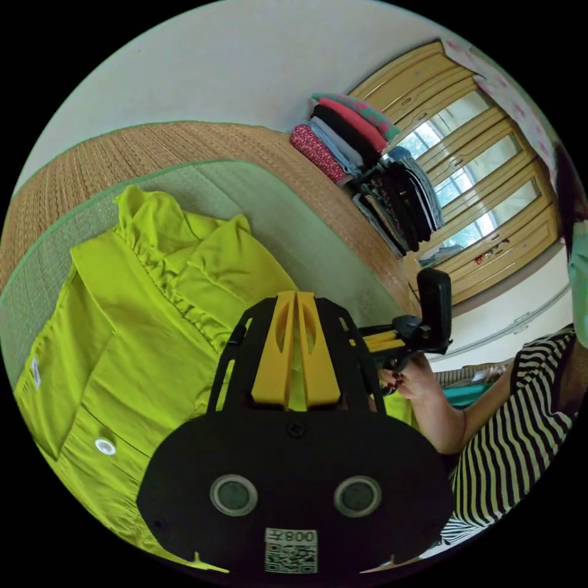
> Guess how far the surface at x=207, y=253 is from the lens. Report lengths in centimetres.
15.8 cm.
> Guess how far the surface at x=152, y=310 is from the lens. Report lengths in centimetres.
11.7 cm.
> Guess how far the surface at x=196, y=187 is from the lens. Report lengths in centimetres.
20.1 cm.
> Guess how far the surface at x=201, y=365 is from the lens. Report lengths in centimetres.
12.8 cm.
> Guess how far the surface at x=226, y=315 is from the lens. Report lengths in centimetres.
14.4 cm.
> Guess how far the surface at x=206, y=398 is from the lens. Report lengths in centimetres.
11.8 cm.
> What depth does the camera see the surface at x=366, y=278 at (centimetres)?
38.8 cm.
